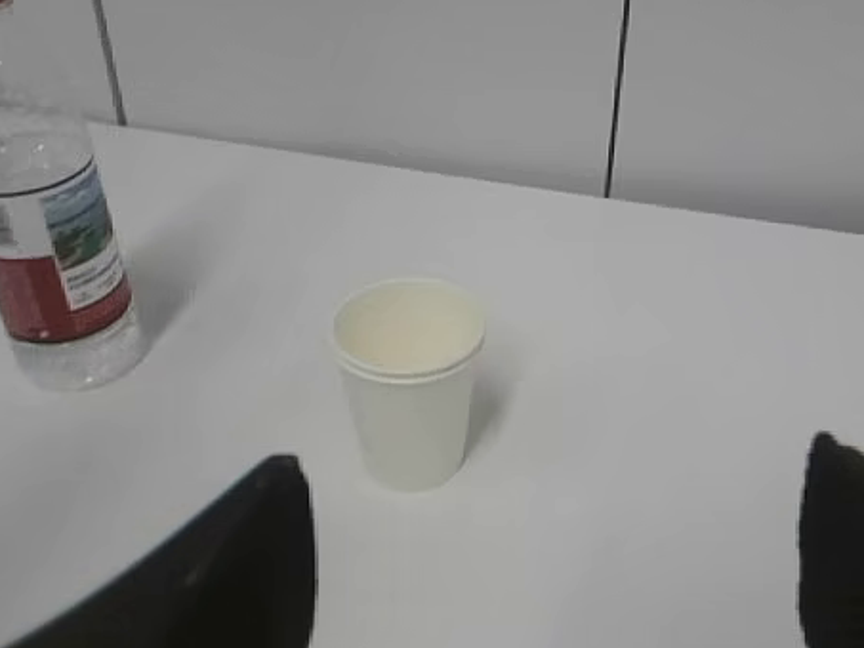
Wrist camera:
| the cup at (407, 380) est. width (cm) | 6 |
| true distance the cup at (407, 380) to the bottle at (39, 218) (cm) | 20 |
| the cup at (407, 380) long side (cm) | 11 |
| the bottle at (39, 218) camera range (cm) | 46 |
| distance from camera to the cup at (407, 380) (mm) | 420 |
